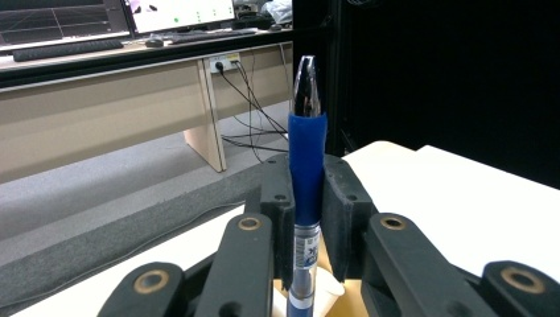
The depth of pixel (398, 127) is 3.9 feet.
The depth of pixel (225, 16) is 6.0 feet.
The depth of pixel (208, 99) is 5.1 feet.
The depth of pixel (543, 136) is 2.6 feet.
The depth of pixel (75, 173) is 6.4 feet.
The depth of pixel (89, 132) is 4.3 feet.
